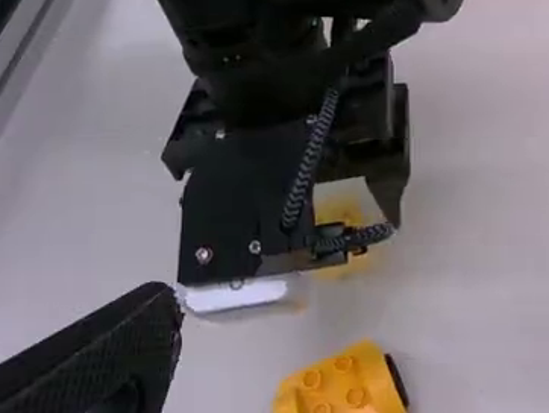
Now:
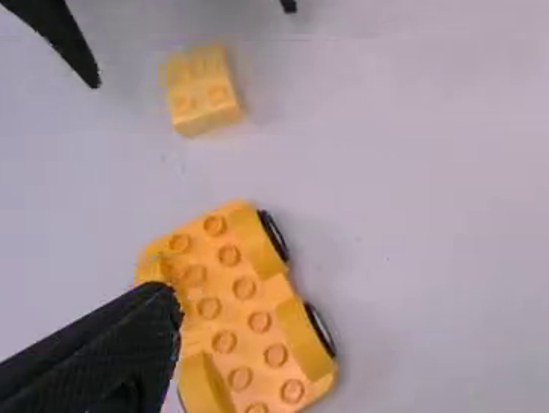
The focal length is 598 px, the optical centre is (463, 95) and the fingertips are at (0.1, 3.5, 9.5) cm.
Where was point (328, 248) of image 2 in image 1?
[446, 398]
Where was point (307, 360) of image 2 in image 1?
out of view
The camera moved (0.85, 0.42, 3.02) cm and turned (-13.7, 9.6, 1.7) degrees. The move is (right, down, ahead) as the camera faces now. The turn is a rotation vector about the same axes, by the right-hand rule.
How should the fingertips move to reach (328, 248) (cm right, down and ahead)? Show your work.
Same point in image 1: (446, 398)
Lens distortion: small
With the camera's turn undone = (446, 398) rotated by (13.7, -9.6, -1.7) degrees = (356, 240)
Parallax in x = 356 − 328 = 28 px
Pixels from centre = 356 − 463 = -107 px
Depth = (focal length × move right − pixels from centre × move ahead) ÷ parallax = (598 × 0.85 − (-107) × 3.02) ÷ 28 = (508.3 − (-323.14)) ÷ 28 = 831.44 ÷ 28 = 29.7 cm
Right of the camera = (x − centre x) × depth ÷ focal length = (328 − 463) × 29.7 ÷ 598 = -6.7 cm
Down from the camera = (y − centre y) × depth ÷ focal length = (248 − 95) × 29.7 ÷ 598 = 7.6 cm
From the fingertips = (right, down, depth) − fingertips = (-6.7, 7.6, 29.7) − (0.1, 3.5, 9.5) = (-6.8, 4.1, 20.2) cm
Would closing now pinch that exact spot? no
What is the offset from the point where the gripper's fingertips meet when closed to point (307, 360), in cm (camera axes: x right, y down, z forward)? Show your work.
Same point in image 1: out of view, so can't triangulate
Depth ≈ 24.6 cm
Right of the camera = (x − centre x) × depth ÷ focal length = (307 − 463) × 24.6 ÷ 598 = -6.4 cm
Down from the camera = (y − centre y) × depth ÷ focal length = (360 − 95) × 24.6 ÷ 598 = 10.9 cm
From the fingertips = (right, down, depth) − fingertips = (-6.4, 10.9, 24.6) − (0.1, 3.5, 9.5) = (-6.5, 7.4, 15.1) cm
Would closing now pinch that exact spot? no
